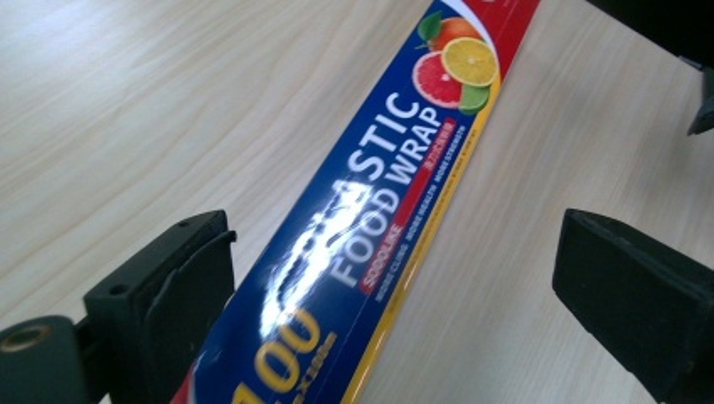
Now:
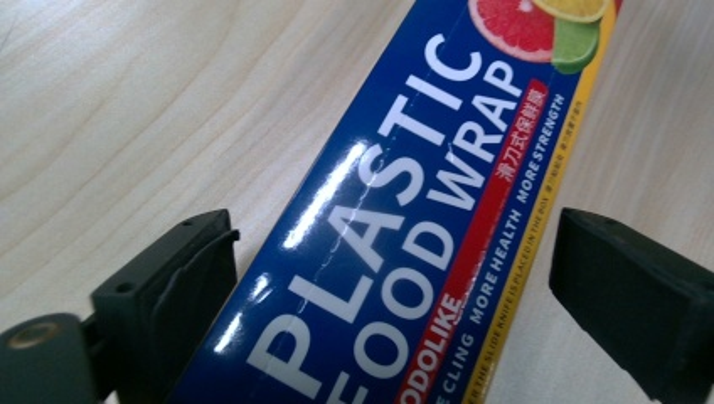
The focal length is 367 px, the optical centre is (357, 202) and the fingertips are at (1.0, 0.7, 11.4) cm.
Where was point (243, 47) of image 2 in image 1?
[275, 97]
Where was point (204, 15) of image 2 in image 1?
[250, 76]
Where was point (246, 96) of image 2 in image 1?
[278, 128]
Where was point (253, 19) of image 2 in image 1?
[282, 79]
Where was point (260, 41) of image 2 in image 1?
[286, 93]
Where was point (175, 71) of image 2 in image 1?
[231, 112]
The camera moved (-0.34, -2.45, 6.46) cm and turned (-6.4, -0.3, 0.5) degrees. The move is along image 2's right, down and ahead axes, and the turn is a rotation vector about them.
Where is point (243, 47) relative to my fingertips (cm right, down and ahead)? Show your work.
In image 1: (275, 97)
Lens distortion: small
Corrected for the turn = (275, 97) rotated by (6.4, 0.3, -0.5) degrees = (273, 52)
Disparity in x = 273 - 243 = 30 px
Pixels from centre = 273 - 357 = -84 px
Depth = (focal length × move right - pixels from centre × move ahead) / disparity = (367 × (-0.34) - (-84) × 6.46) / 30 = (-124.78 - (-542.64)) / 30 = 417.86 / 30 = 13.9 cm
Right of the camera = (x - centre x) × depth / focal length = (243 - 357) × 13.9 / 367 = -4.3 cm
Down from the camera = (y - centre y) × depth / focal length = (47 - 202) × 13.9 / 367 = -5.9 cm
Offset = (right, down, depth) - fingertips = (-4.3, -5.9, 13.9) - (1.0, 0.7, 11.4) = (-5.3, -6.6, 2.5) cm
Would closing now pinch that exact spot? no
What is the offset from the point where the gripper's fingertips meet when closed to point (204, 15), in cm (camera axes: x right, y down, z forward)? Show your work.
In image 1: (250, 76)
Lens distortion: small
Corrected for the turn = (250, 76) rotated by (6.4, 0.3, -0.5) degrees = (246, 29)
Disparity in x = 246 - 204 = 42 px
Pixels from centre = 246 - 357 = -111 px
Depth = (focal length × move right - pixels from centre × move ahead) / disparity = (367 × (-0.34) - (-111) × 6.46) / 42 = (-124.78 - (-717.06)) / 42 = 592.28 / 42 = 14.1 cm
Right of the camera = (x - centre x) × depth / focal length = (204 - 357) × 14.1 / 367 = -5.9 cm
Down from the camera = (y - centre y) × depth / focal length = (15 - 202) × 14.1 / 367 = -7.2 cm
Offset = (right, down, depth) - fingertips = (-5.9, -7.2, 14.1) - (1.0, 0.7, 11.4) = (-6.9, -7.9, 2.7) cm
Would closing now pinch that exact spot? no
